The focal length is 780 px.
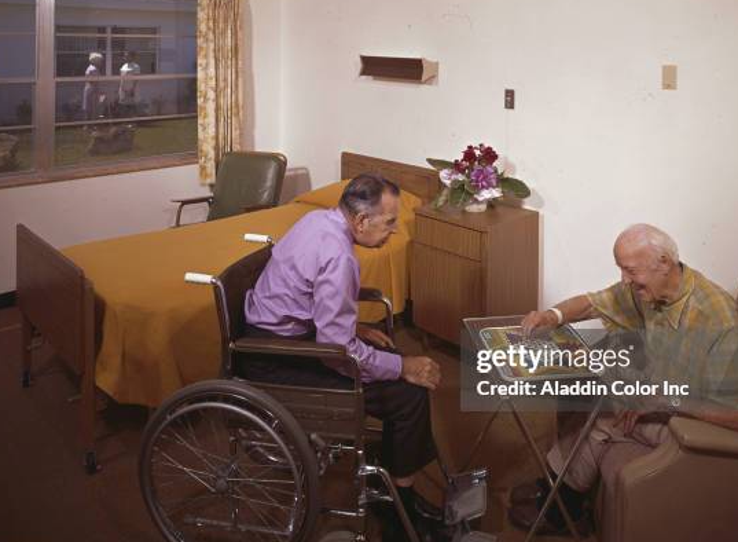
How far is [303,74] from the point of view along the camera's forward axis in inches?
221

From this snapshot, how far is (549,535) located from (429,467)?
1.97ft

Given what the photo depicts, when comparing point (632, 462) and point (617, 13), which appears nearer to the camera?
point (632, 462)

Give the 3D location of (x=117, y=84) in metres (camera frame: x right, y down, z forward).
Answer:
(-1.75, -1.29, 5.42)

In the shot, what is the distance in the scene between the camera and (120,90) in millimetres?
5461

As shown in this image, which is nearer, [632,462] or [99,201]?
[632,462]

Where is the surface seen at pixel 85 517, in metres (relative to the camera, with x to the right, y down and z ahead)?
(-0.99, 0.87, 2.75)

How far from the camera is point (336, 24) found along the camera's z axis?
5194 mm

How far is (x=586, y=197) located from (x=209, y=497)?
2.27m

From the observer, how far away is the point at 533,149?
13.2 feet

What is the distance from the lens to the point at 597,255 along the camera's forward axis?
3850 millimetres

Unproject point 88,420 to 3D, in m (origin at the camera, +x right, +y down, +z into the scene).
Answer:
(-1.09, 0.58, 3.06)

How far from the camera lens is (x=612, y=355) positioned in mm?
2474

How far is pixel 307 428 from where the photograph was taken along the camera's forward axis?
2.35 m

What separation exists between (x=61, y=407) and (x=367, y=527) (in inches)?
64.8

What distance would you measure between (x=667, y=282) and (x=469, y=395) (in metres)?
1.63

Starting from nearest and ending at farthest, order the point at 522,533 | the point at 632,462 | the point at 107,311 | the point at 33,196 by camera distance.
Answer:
the point at 632,462 → the point at 522,533 → the point at 107,311 → the point at 33,196

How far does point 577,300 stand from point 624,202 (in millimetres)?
1247

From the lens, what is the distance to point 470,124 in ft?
14.2

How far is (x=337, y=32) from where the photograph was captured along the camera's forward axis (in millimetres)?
5194

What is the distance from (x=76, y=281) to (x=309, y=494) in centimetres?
138

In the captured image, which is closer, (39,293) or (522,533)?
(522,533)

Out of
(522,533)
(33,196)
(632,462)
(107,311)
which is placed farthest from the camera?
(33,196)
